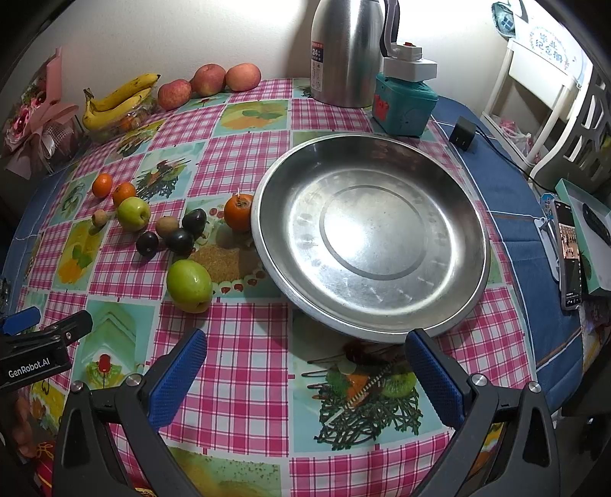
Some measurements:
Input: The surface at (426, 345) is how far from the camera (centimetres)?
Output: 8.5 centimetres
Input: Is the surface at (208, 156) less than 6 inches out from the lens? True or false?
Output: false
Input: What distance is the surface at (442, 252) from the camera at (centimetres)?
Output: 21.2 centimetres
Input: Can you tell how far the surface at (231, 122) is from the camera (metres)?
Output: 0.317 metres
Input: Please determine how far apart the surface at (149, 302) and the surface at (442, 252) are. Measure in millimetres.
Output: 299 millimetres
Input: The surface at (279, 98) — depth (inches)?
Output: 14.1 inches
